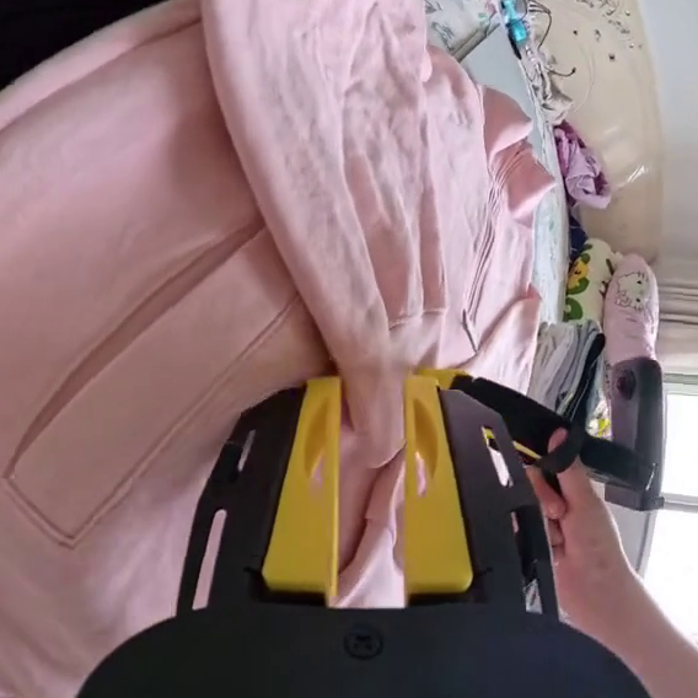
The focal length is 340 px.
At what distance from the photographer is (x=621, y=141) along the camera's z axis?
119.0 centimetres

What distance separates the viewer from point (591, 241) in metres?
1.315

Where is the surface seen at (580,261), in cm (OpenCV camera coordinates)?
(100.5, -40.3, 128.2)

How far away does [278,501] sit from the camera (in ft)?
0.249

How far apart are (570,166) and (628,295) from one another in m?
0.626

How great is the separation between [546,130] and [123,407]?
1474 millimetres

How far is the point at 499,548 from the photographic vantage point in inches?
2.40

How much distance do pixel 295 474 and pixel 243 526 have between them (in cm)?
1.9

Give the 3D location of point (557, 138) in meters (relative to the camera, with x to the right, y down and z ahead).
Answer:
(0.879, -0.934, 1.175)

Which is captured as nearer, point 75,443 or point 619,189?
point 75,443

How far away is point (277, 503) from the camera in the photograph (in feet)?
0.247

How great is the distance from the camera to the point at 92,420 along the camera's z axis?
0.084 m

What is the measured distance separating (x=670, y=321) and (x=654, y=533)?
1.119 m

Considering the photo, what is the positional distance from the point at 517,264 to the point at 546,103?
107.7 cm

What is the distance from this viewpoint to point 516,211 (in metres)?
0.420

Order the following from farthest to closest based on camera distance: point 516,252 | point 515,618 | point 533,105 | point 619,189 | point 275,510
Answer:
point 619,189 → point 533,105 → point 516,252 → point 275,510 → point 515,618

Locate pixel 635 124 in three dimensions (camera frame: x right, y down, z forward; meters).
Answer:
(1.342, -1.117, 1.094)

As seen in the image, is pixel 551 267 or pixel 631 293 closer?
pixel 551 267

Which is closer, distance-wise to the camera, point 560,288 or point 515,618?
point 515,618

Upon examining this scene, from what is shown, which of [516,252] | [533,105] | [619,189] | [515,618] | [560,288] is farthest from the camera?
[619,189]

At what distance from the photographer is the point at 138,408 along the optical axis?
9.4cm

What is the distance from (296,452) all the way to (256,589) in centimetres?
3.8

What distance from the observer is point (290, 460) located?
3.43 inches
